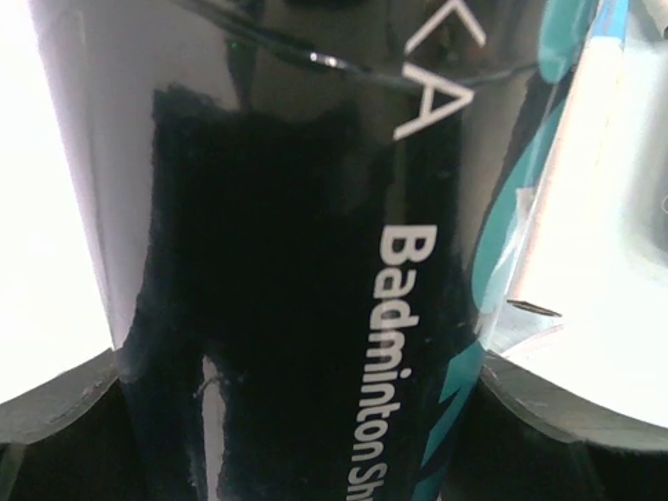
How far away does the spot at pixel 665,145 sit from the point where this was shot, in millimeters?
The spot at pixel 665,145 has a depth from the camera of 329 mm.
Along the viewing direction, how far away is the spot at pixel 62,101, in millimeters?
The spot at pixel 62,101 is at a depth of 62 mm.
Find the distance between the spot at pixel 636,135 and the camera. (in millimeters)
The spot at pixel 636,135 has a depth from the camera of 338 mm.
